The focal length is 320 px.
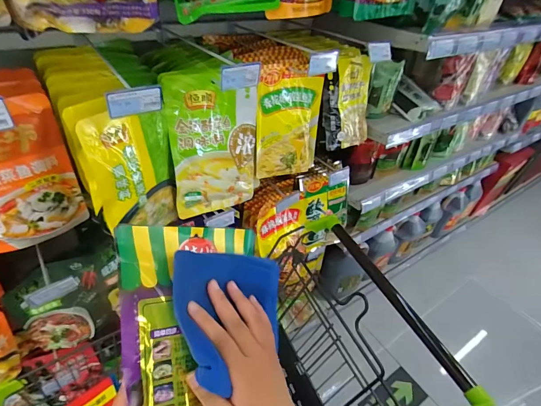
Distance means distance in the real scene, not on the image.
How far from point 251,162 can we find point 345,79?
12.47 inches

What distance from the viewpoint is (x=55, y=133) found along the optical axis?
0.522 m

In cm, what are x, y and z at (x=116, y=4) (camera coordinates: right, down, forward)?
(-21.0, -26.9, 42.6)

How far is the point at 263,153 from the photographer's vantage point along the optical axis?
78.6 centimetres

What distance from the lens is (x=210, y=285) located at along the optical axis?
0.318 meters

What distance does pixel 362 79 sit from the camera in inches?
34.05

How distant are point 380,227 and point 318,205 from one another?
1.452ft

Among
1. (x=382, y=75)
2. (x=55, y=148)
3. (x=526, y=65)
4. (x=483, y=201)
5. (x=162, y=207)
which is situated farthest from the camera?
(x=483, y=201)

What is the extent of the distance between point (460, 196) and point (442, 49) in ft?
3.998

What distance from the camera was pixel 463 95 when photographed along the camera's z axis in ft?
3.704

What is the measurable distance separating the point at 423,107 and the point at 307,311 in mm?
719

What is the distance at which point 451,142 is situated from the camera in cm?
136.8

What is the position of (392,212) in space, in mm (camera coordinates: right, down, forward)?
(507, 37, 1369)

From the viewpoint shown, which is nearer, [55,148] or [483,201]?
[55,148]

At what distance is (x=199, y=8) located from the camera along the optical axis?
0.523m

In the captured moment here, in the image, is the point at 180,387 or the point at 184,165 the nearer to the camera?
the point at 180,387

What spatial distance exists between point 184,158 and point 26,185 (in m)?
0.279

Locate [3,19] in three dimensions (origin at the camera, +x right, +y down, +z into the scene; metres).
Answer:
(-0.337, -0.231, 0.389)

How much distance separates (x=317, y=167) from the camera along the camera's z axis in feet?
3.503

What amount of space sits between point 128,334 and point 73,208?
44.5 cm

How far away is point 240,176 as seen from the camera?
0.759 meters

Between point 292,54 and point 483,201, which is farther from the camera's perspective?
point 483,201

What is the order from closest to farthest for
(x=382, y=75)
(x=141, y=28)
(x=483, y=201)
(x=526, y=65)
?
(x=141, y=28) < (x=382, y=75) < (x=526, y=65) < (x=483, y=201)
